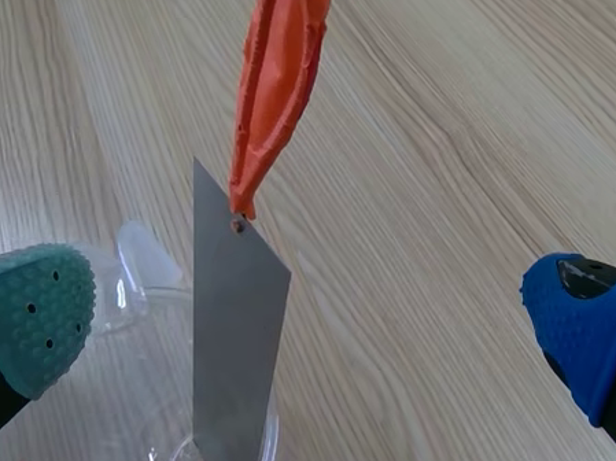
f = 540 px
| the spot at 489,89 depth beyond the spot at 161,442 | 7 cm |
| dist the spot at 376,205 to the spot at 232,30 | 18 cm |
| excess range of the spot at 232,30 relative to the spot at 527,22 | 5 cm |
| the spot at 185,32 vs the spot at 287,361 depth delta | 14 cm |
